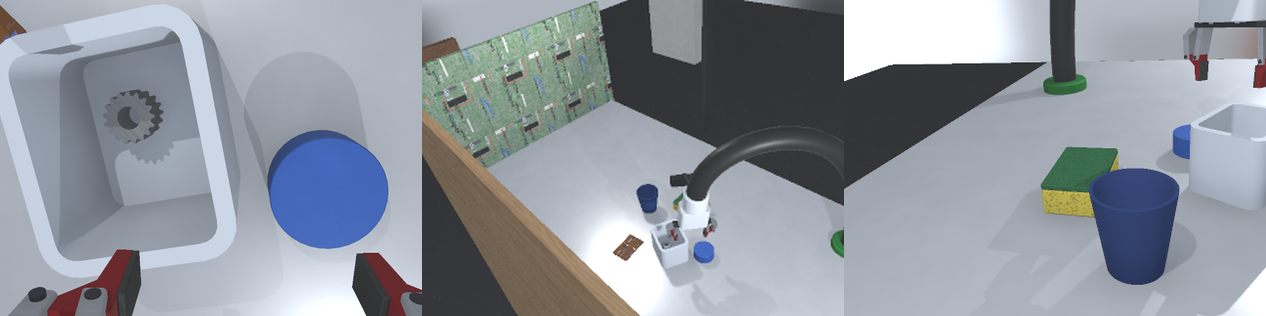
Question: What is the true 3D distance from the cylinder at [326, 190] to the bin at [107, 176]?
Answer: about 12.1 cm

Question: what depth is the surface at [165, 280] at
Answer: about 24.8 cm

Question: Can you tell how far the bin at [107, 176] is from the camera?
Answer: about 23.4 cm

Question: camera to the cylinder at [326, 190] distance pls
Answer: about 20.1 cm

